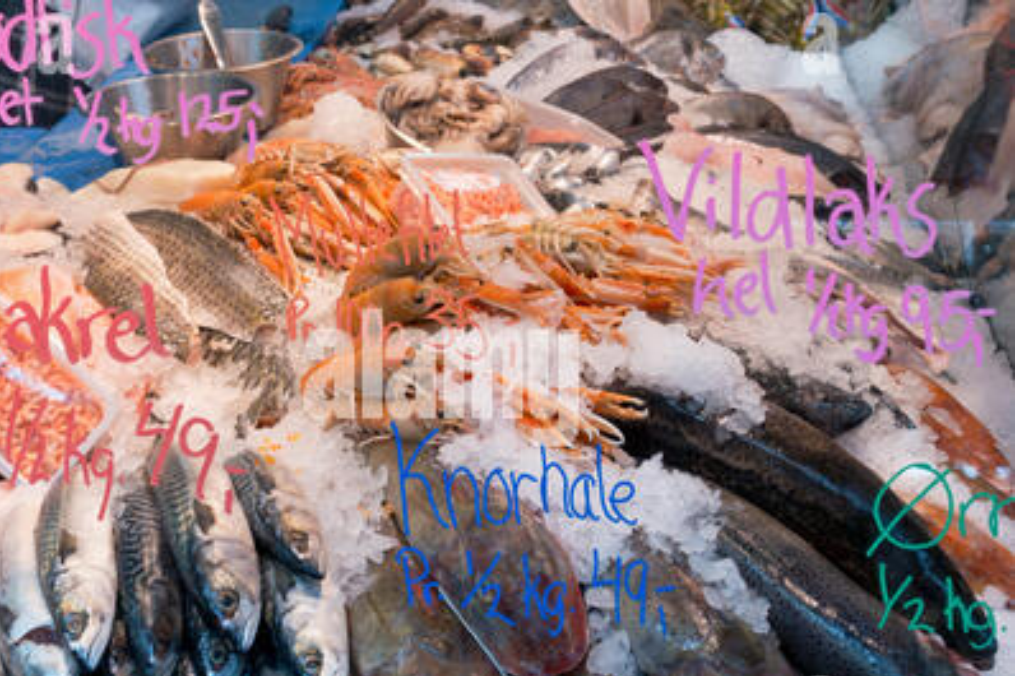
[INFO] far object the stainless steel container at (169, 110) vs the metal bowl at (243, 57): The metal bowl.
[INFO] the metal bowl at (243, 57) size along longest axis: 0.28 m.
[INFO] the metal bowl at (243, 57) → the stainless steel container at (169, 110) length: 0.56 m.
